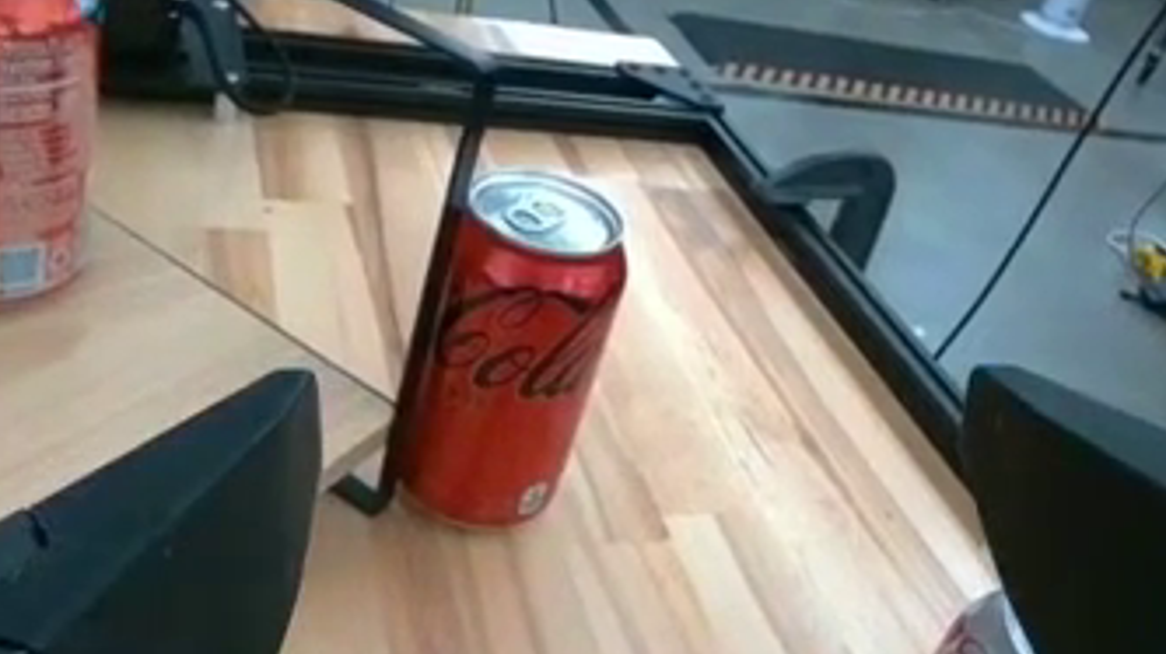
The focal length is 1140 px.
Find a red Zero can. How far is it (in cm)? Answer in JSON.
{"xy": [537, 278], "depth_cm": 36.3}
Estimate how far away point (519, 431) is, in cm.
38.9
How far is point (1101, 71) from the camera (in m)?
4.107
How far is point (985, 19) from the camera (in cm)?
435.9
